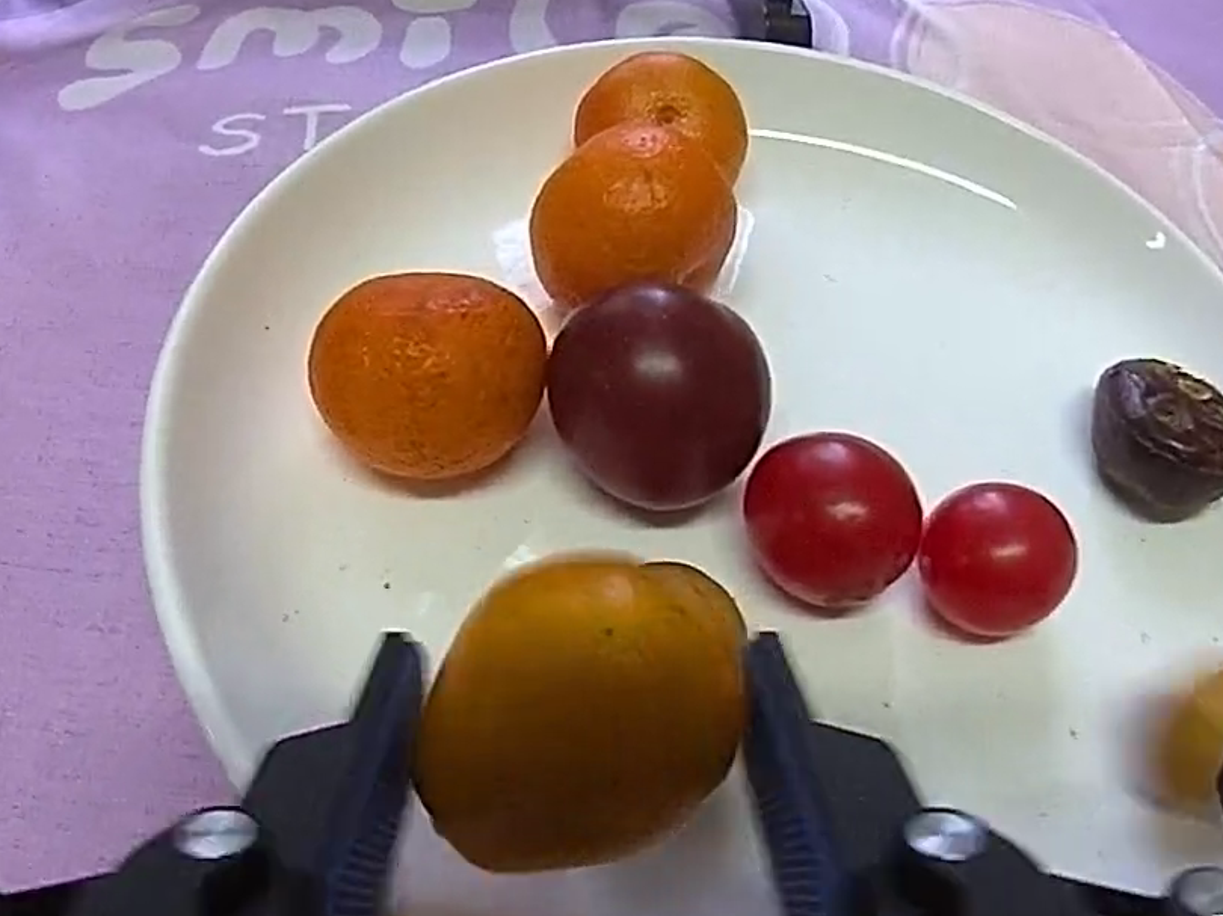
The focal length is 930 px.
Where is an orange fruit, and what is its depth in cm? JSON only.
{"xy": [582, 716], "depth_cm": 9.9}
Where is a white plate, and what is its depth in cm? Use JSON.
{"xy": [970, 225], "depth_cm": 23.7}
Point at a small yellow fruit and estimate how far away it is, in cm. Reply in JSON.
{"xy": [1216, 728], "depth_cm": 12.7}
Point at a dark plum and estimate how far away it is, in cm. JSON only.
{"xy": [660, 393], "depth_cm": 15.7}
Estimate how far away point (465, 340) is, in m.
0.160
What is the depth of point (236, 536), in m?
0.153
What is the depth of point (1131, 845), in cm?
13.6
